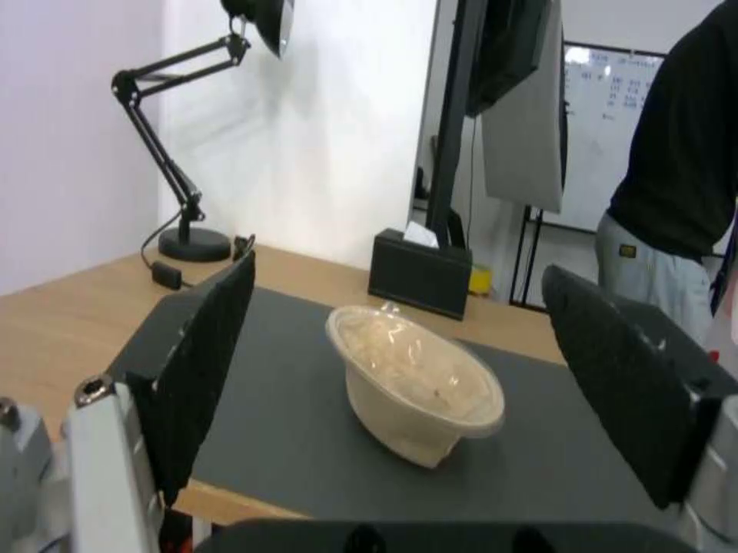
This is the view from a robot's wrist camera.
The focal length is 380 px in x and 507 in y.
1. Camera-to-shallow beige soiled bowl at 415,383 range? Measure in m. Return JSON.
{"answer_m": 0.439}
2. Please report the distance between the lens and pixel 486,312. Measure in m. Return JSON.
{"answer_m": 0.854}
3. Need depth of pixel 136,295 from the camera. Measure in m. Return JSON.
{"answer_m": 0.582}
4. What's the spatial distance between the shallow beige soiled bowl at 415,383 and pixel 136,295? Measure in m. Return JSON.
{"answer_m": 0.448}
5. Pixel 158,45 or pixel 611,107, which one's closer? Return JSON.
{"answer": "pixel 158,45"}
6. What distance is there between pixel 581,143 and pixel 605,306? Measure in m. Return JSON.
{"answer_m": 3.030}
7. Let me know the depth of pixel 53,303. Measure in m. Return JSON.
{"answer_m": 0.514}
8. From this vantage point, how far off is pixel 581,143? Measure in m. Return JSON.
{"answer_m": 2.650}
